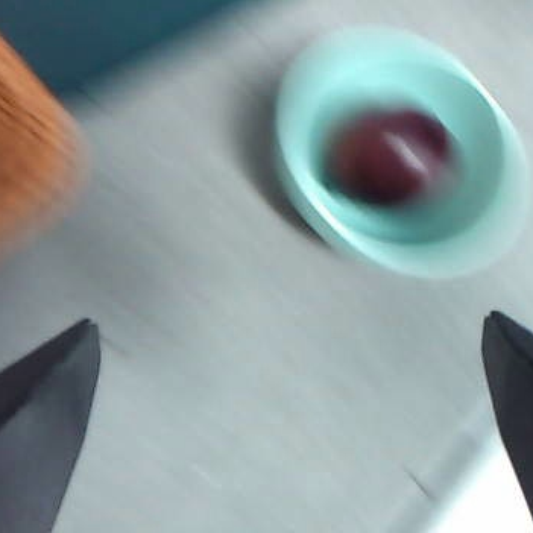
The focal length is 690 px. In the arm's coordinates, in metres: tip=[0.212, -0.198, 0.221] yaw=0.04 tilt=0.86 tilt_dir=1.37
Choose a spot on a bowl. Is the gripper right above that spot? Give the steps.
Bowl: at (359, 70)
Where the gripper would land: (173, 444)
Offset right in the image: about 0.079 m
Offset up in the image: about 0.179 m
Image right, in the arm's axes = (cos(yaw), sin(yaw)) = (cos(0.04), sin(0.04)) = (0.999, 0.040)
Image up, in the arm's axes = (-sin(yaw), cos(yaw)) = (-0.040, 0.999)
Move = offset right * image right + offset up * image up = 0.079 * (0.999, 0.040) + 0.179 * (-0.040, 0.999) = (0.072, 0.182) m
Goal = tip + move = (0.212, -0.198) + (0.072, 0.182) = (0.284, -0.016) m
Length of the move = sqrt(0.072^2 + 0.182^2) = 0.196 m
Lined up (within 0.02 m)? 0.196 >= 0.02, so no
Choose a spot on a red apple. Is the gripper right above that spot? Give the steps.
Red apple: at (389, 154)
Where the gripper would land: (173, 444)
Offset right in the image: about 0.086 m
Offset up in the image: about 0.124 m
Image right, in the arm's axes = (cos(yaw), sin(yaw)) = (cos(0.04), sin(0.04)) = (0.999, 0.040)
Image up, in the arm's axes = (-sin(yaw), cos(yaw)) = (-0.040, 0.999)
Move = offset right * image right + offset up * image up = 0.086 * (0.999, 0.040) + 0.124 * (-0.040, 0.999) = (0.081, 0.127) m
Goal = tip + move = (0.212, -0.198) + (0.081, 0.127) = (0.293, -0.071) m
Length of the move = sqrt(0.081^2 + 0.127^2) = 0.151 m
Lined up (within 0.02 m)? 0.151 >= 0.02, so no
